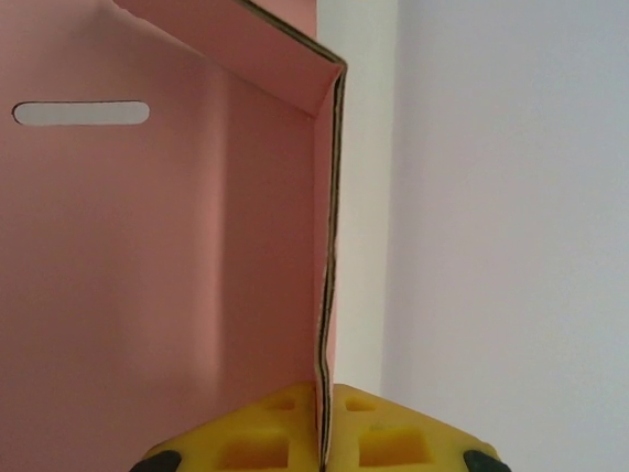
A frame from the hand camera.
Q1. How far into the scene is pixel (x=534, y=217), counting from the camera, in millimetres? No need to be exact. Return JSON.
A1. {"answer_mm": 477}

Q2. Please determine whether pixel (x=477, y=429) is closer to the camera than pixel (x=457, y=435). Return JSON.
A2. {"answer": false}

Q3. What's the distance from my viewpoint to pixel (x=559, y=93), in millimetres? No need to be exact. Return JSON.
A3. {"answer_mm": 462}

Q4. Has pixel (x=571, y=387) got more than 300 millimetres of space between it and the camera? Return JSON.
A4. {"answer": true}

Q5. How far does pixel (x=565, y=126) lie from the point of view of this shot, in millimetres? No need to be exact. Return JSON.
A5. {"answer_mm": 460}

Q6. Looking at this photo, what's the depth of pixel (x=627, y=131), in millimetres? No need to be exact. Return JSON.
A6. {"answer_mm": 435}

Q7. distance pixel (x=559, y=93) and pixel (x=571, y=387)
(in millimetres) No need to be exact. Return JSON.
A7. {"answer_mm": 321}

